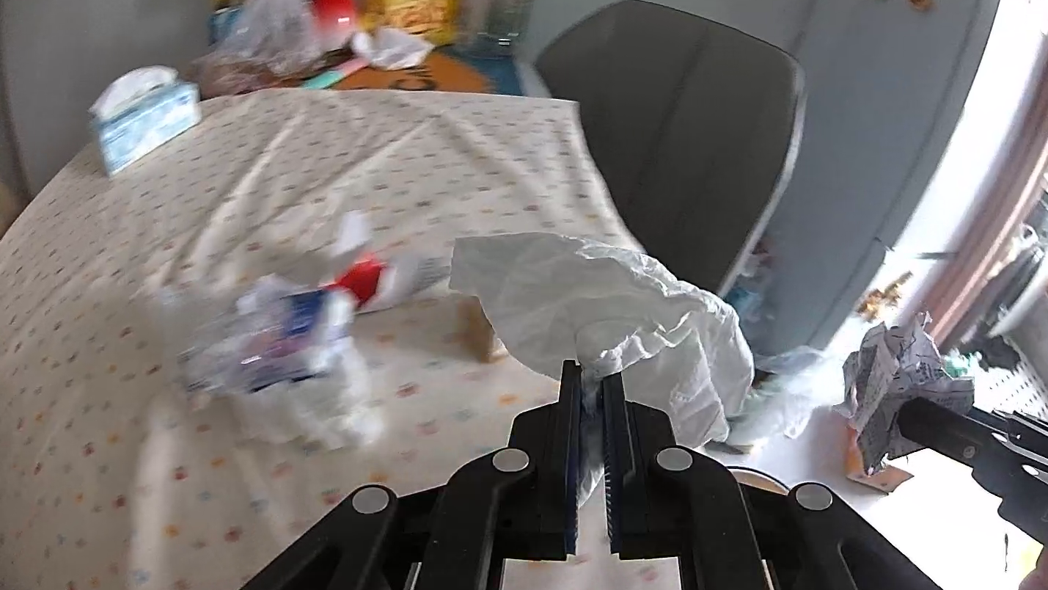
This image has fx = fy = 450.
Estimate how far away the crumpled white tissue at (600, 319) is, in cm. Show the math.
True size ≈ 3.5 cm
Edge pixels: (579, 363), (635, 251)
Size in pixels = √((635 − 579)² + (363 − 251)²) = 125 px
Distance from the camera = focal length × true size / size in pixels = 450 × 3.5 / 125 = 12.6 cm
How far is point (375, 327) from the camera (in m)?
0.242
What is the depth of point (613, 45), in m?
0.721
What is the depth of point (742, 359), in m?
0.127
